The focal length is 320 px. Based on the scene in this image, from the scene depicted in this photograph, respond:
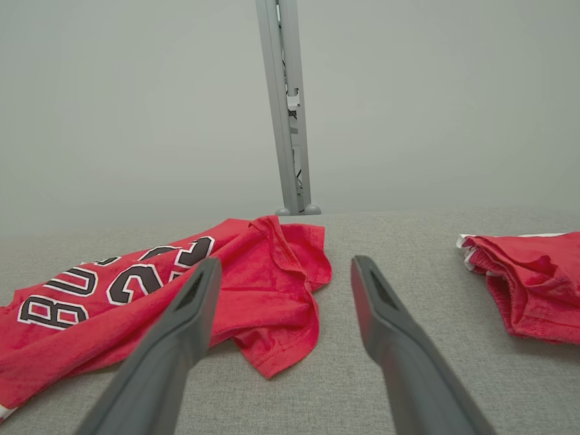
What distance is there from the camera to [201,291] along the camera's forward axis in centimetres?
8.7

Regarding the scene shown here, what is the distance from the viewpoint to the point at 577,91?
2.024ft

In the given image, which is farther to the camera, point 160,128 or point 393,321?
point 160,128

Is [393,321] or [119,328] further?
[119,328]

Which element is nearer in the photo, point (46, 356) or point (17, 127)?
point (46, 356)

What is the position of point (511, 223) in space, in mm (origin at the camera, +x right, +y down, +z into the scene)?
(281, 8, 414)

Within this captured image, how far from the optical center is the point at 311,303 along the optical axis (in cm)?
26.5

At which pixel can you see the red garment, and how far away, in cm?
(576, 290), 21.2 cm

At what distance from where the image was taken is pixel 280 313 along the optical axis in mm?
253

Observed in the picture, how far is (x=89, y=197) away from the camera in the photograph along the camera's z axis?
817 millimetres

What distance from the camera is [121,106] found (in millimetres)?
703

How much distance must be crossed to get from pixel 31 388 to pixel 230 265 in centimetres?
17.2

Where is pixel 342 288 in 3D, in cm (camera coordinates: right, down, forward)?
(5.0, 7.0, 31.2)

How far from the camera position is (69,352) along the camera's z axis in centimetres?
23.0

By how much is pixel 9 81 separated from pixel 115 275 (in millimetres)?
706

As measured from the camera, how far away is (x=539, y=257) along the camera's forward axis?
0.229 m

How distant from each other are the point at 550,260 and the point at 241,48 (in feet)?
1.995

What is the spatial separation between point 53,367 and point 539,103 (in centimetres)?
84.0
